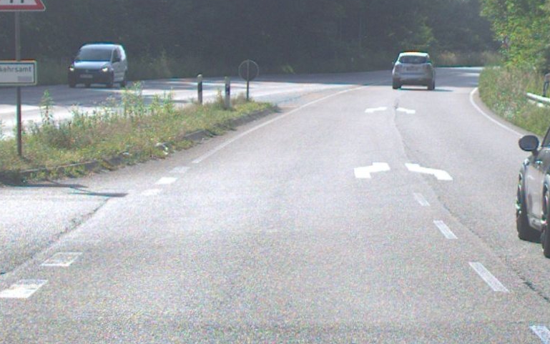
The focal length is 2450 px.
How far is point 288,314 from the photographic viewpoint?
16.4 metres

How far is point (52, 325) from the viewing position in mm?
15442

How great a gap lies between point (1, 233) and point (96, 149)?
14.9 metres

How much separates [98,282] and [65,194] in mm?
12043

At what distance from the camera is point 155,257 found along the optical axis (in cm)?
2107

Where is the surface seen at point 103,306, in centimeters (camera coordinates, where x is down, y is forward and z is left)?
(90, 1661, 116)

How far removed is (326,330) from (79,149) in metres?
22.8

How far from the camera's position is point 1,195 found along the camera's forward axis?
30358 millimetres

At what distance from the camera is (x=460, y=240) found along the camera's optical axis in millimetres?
23987

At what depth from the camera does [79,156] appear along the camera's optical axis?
36.8m

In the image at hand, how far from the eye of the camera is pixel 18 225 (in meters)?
24.9

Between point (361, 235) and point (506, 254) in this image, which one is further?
point (361, 235)

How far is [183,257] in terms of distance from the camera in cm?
2133

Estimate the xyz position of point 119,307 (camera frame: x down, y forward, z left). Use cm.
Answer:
(90, 1652, 105)

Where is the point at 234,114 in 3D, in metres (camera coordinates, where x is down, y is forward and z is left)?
(-1.32, 56.51, 0.94)

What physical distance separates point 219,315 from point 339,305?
4.03 feet

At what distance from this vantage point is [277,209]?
1121 inches

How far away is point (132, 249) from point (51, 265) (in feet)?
6.99

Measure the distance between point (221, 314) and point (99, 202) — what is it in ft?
42.5
